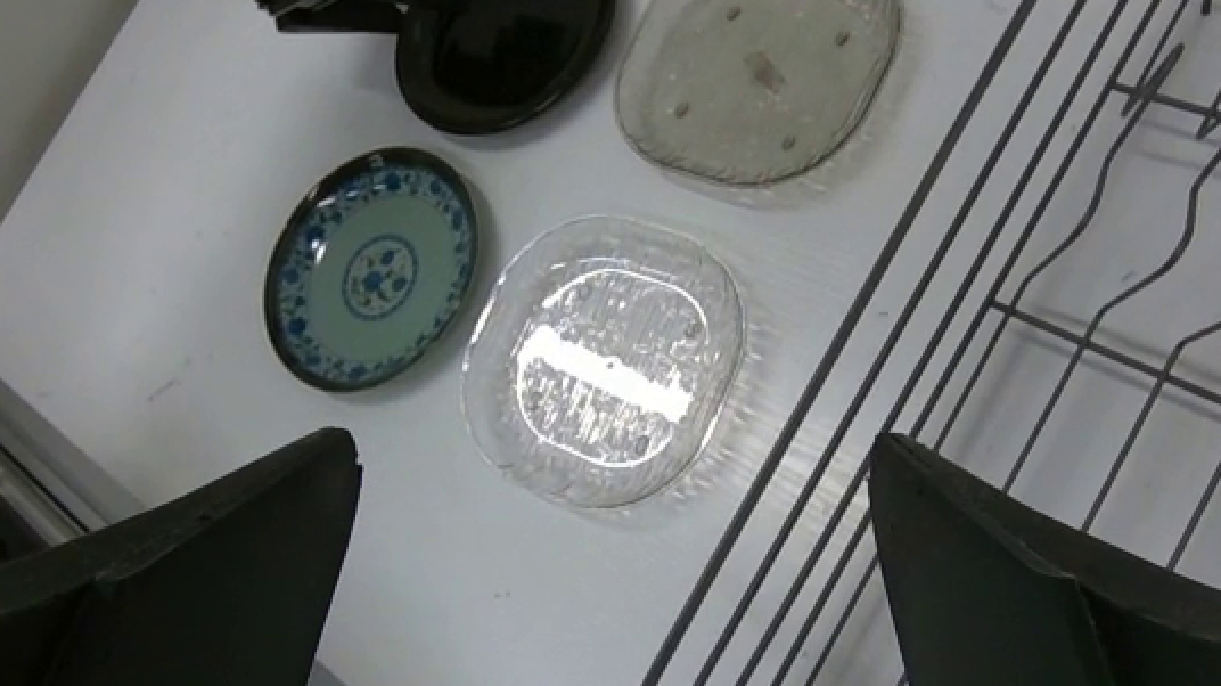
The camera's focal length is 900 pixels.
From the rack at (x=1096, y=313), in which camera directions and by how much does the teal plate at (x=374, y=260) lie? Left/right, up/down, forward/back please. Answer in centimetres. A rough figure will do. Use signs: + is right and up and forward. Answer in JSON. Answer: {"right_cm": -35, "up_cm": 3, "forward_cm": 16}
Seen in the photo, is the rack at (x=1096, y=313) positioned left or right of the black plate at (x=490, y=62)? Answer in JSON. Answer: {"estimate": "right"}
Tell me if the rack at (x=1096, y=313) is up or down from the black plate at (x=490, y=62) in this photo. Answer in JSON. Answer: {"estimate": "down"}
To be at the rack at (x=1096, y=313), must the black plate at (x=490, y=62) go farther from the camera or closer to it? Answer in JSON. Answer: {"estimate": "closer"}
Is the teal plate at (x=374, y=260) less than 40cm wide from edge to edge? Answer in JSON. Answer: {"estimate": true}
